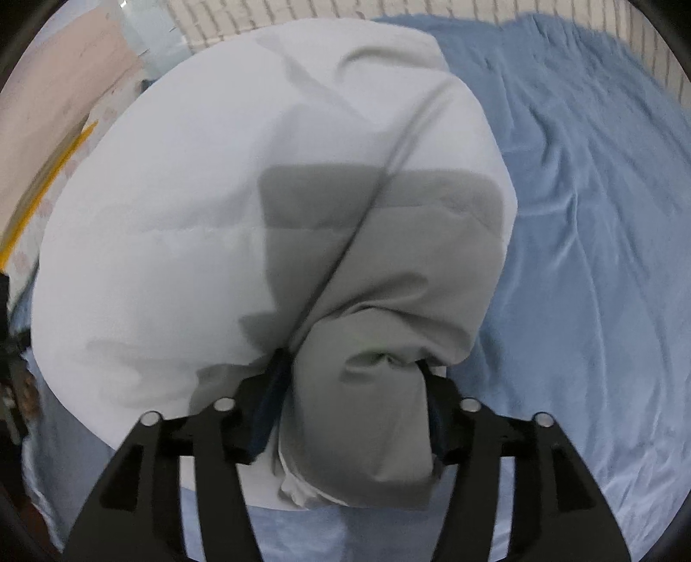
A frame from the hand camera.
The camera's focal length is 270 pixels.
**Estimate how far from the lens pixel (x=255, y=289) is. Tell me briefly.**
Relative to the camera, pixel (x=255, y=289) sits at a depth of 10.2 cm.

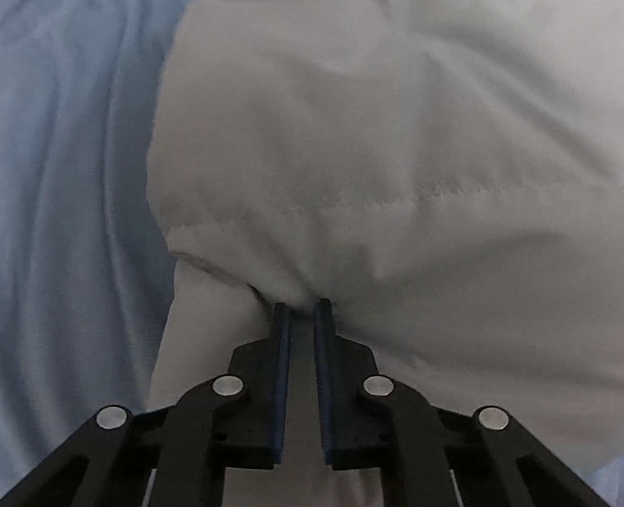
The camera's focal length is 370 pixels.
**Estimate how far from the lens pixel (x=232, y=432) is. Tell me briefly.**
Relative to the camera, pixel (x=232, y=432) sits at a depth of 7.1 cm.

